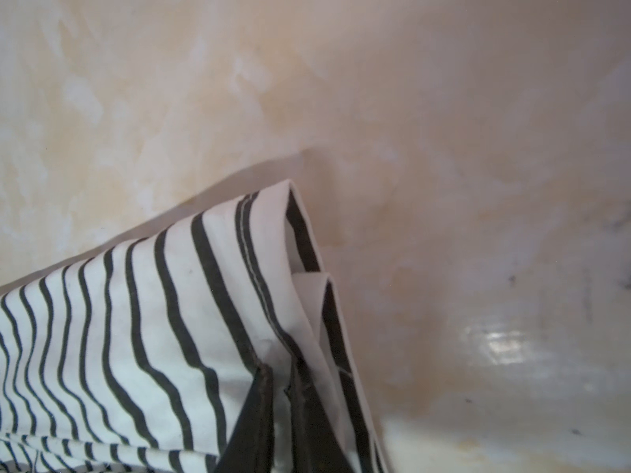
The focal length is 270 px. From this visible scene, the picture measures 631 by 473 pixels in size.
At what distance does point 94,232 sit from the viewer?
11.2 centimetres

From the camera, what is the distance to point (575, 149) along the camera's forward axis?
0.07 meters

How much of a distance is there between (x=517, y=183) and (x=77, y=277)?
17.5cm

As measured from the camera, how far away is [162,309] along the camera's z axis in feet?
0.33

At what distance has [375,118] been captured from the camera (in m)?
0.08

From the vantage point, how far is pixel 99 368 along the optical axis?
11.7 cm

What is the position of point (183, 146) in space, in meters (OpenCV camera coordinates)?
(-0.050, -0.032, 0.093)

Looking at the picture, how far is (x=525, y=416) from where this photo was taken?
86 mm

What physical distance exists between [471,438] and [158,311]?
116 millimetres

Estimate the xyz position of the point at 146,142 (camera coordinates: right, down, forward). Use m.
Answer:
(-0.067, -0.035, 0.096)

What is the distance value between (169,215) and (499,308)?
0.11 metres

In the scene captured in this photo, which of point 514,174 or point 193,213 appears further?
point 193,213

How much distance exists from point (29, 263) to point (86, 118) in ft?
0.30

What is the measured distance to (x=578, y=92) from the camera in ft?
0.22

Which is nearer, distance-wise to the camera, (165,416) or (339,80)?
(339,80)

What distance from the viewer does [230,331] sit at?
0.312 feet

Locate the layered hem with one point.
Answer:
(305, 287)

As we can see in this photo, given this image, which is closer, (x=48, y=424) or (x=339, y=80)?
(x=339, y=80)
